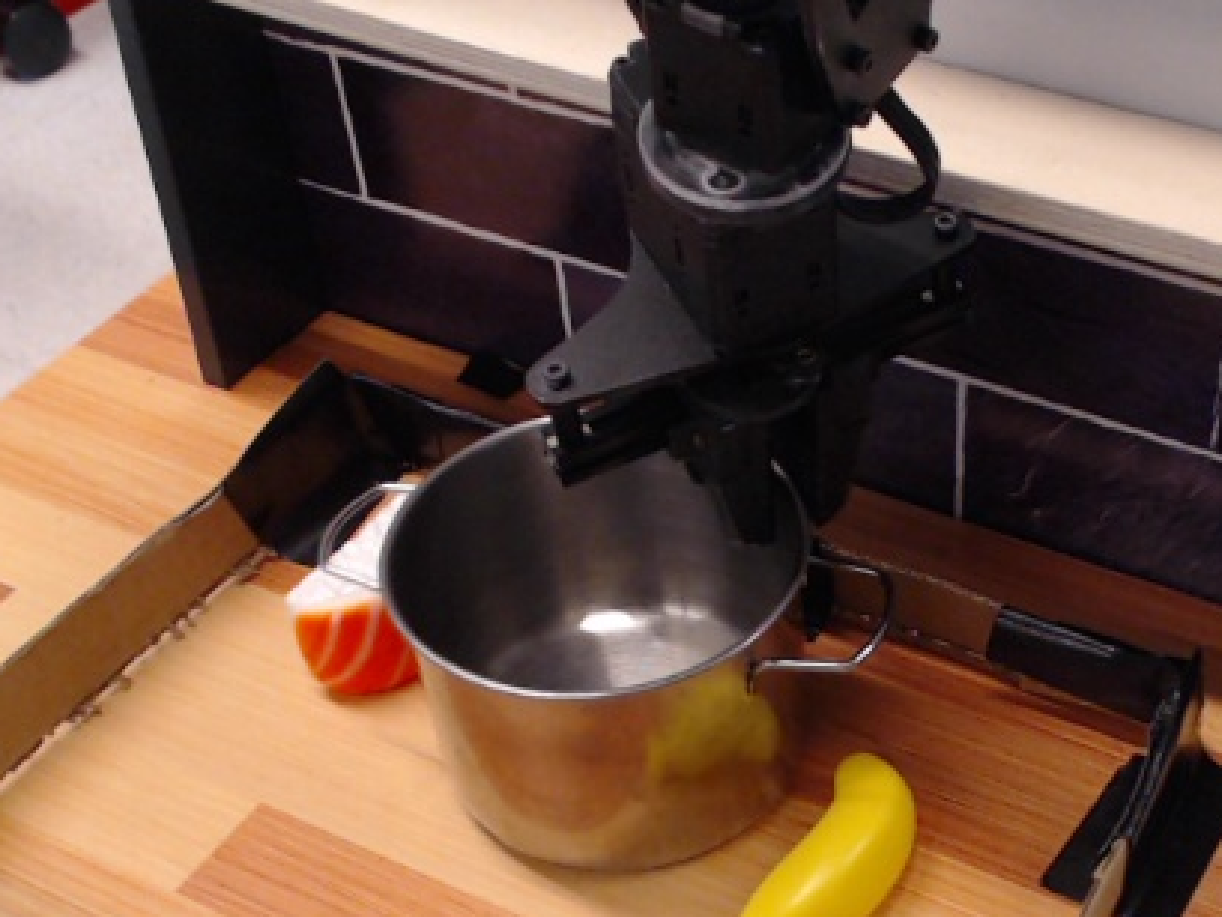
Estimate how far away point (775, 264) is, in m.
0.358
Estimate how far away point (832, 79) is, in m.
0.313
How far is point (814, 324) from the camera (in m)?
0.378
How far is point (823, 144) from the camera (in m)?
0.342
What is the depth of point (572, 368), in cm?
37.1
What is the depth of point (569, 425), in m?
0.380
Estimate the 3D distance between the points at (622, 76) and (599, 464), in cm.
8.1
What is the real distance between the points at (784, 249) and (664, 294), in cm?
3.7
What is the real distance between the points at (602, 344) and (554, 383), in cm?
1.4
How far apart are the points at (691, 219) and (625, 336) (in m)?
0.037
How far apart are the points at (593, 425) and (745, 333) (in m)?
0.041
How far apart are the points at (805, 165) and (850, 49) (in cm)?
2.9
